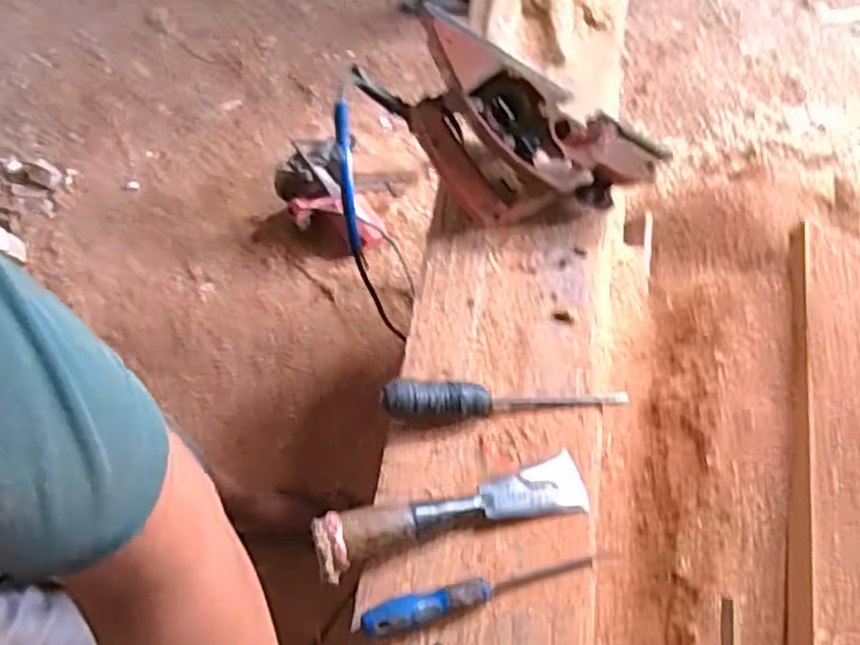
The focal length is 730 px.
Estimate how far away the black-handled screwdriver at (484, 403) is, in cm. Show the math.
Opposite edges: (380, 397), (629, 397)
True size across the line of sight ≈ 23.4 cm
Size in pixels = 629 - 380 = 249 px
Depth = focal length · true size / size in pixels = 730 · 23.4 / 249 = 68.6 cm
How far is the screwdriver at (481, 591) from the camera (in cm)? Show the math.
Opposite edges: (357, 624), (595, 564)
True size across the line of sight ≈ 20.6 cm
Size in pixels = √((595 - 357)² + (624 - 564)²) = 245 px
Depth = focal length · true size / size in pixels = 730 · 20.6 / 245 = 61.4 cm
